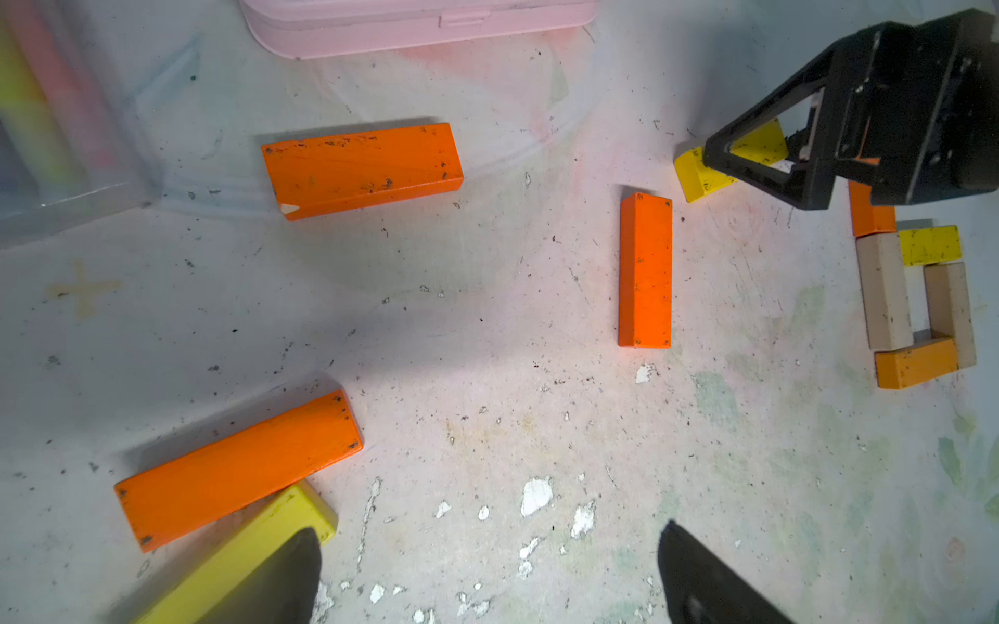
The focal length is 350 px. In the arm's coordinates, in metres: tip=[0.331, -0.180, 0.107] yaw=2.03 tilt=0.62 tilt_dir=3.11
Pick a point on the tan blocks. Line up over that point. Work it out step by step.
Tan blocks: at (885, 291)
Where the gripper would land: (431, 449)
Gap right in the picture ≈ 0.358 m
Gap up in the picture ≈ 0.094 m
Picture right, in the arm's axes = (cos(yaw), sin(yaw)) = (cos(2.03), sin(2.03)) = (-0.443, 0.896)
Picture up, in the arm's axes = (-sin(yaw), cos(yaw)) = (-0.896, -0.443)
Move = gap right × picture right + gap up × picture up = 0.358 × (-0.443, 0.896) + 0.094 × (-0.896, -0.443) = (-0.243, 0.279) m
Goal = tip + move = (0.331, -0.180) + (-0.243, 0.279) = (0.088, 0.099) m
Distance to move = √((-0.243)² + 0.279²) = 0.370 m
Already lined up (within 0.02 m)? 0.370 ≥ 0.02, so no
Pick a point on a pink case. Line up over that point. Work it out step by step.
Pink case: at (420, 22)
Where the gripper would land: (431, 449)
Gap right in the picture ≈ -0.011 m
Gap up in the picture ≈ 0.197 m
Picture right, in the arm's axes = (cos(yaw), sin(yaw)) = (cos(2.03), sin(2.03)) = (-0.443, 0.896)
Picture up, in the arm's axes = (-sin(yaw), cos(yaw)) = (-0.896, -0.443)
Move = gap right × picture right + gap up × picture up = -0.011 × (-0.443, 0.896) + 0.197 × (-0.896, -0.443) = (-0.172, -0.097) m
Goal = tip + move = (0.331, -0.180) + (-0.172, -0.097) = (0.159, -0.277) m
Distance to move = √((-0.172)² + (-0.097)²) = 0.197 m
Already lined up (within 0.02 m)? 0.197 ≥ 0.02, so no
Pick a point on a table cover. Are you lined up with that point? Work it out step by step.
Table cover: at (487, 323)
Where the gripper would land: (431, 449)
Gap right in the picture ≈ 0.031 m
Gap up in the picture ≈ 0.062 m
Picture right, in the arm's axes = (cos(yaw), sin(yaw)) = (cos(2.03), sin(2.03)) = (-0.443, 0.896)
Picture up, in the arm's axes = (-sin(yaw), cos(yaw)) = (-0.896, -0.443)
Move = gap right × picture right + gap up × picture up = 0.031 × (-0.443, 0.896) + 0.062 × (-0.896, -0.443) = (-0.069, 0.000) m
Goal = tip + move = (0.331, -0.180) + (-0.069, 0.000) = (0.262, -0.180) m
Distance to move = √((-0.069)² + 0.000²) = 0.069 m
Lined up (within 0.02 m)? 0.069 ≥ 0.02, so no
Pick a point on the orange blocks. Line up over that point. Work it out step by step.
Orange blocks: at (362, 170)
Where the gripper would land: (431, 449)
Gap right in the picture ≈ -0.036 m
Gap up in the picture ≈ 0.127 m
Picture right, in the arm's axes = (cos(yaw), sin(yaw)) = (cos(2.03), sin(2.03)) = (-0.443, 0.896)
Picture up, in the arm's axes = (-sin(yaw), cos(yaw)) = (-0.896, -0.443)
Move = gap right × picture right + gap up × picture up = -0.036 × (-0.443, 0.896) + 0.127 × (-0.896, -0.443) = (-0.098, -0.089) m
Goal = tip + move = (0.331, -0.180) + (-0.098, -0.089) = (0.233, -0.269) m
Distance to move = √((-0.098)² + (-0.089)²) = 0.132 m
Already lined up (within 0.02 m)? 0.132 ≥ 0.02, so no
